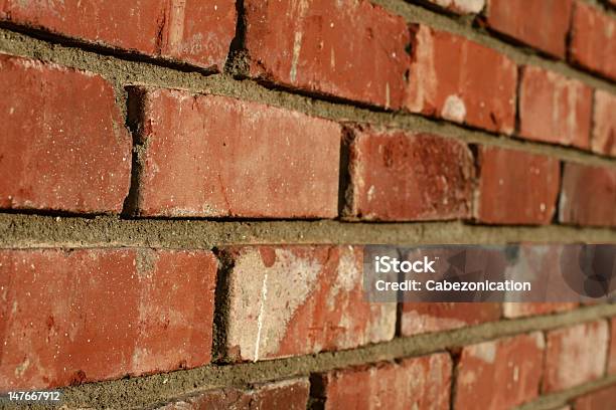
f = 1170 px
distance from camera to the red brick @ column 234, row 158	25 in
